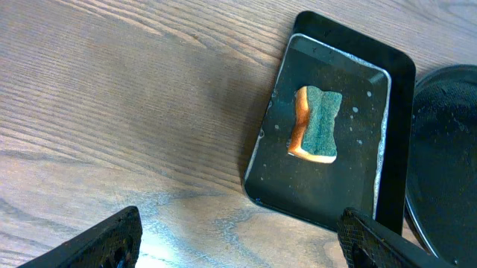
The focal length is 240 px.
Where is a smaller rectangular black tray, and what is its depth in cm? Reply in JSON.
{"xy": [403, 88], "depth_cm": 33.9}
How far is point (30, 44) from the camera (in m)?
0.281
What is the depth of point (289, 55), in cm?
34.4
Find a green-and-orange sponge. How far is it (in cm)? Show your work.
Position in the image: (317, 124)
Edges: (310, 161), (321, 90)
Apparent size = √((321 − 310)² + (161 − 90)²) = 72 px
Real size ≈ 9.1 cm
Distance = focal length × real size ÷ apparent size = 240 × 9.1 ÷ 72 = 30.3 cm
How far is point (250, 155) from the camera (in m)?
0.289
